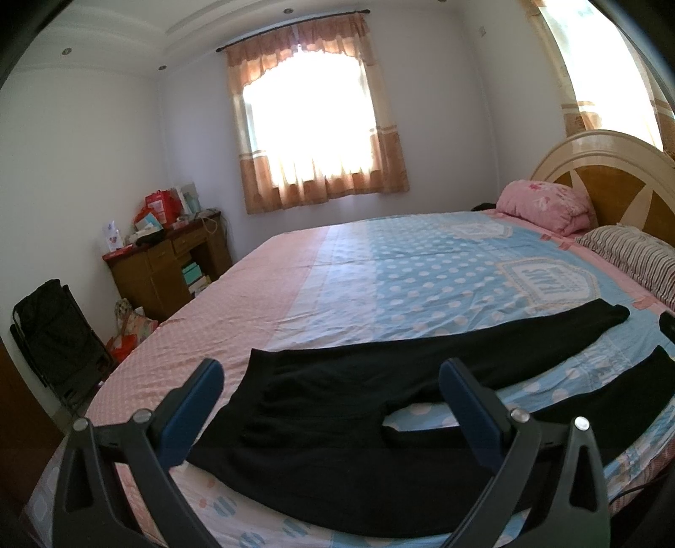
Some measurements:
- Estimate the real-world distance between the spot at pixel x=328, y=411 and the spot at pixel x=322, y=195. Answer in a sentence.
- The distance separating the spot at pixel x=328, y=411 and the spot at pixel x=322, y=195 is roughly 7.0 feet.
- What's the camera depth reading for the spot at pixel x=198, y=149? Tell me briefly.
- The spot at pixel x=198, y=149 sits 6.9 feet from the camera.
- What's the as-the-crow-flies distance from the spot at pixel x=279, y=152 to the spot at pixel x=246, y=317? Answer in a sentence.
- The straight-line distance between the spot at pixel x=279, y=152 and the spot at pixel x=246, y=317 is 6.4 feet.
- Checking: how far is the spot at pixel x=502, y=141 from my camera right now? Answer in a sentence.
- The picture puts the spot at pixel x=502, y=141 at a depth of 5.3 feet.
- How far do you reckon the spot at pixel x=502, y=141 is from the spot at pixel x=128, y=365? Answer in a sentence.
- Measured point to point, the spot at pixel x=502, y=141 and the spot at pixel x=128, y=365 are 8.8 feet apart.
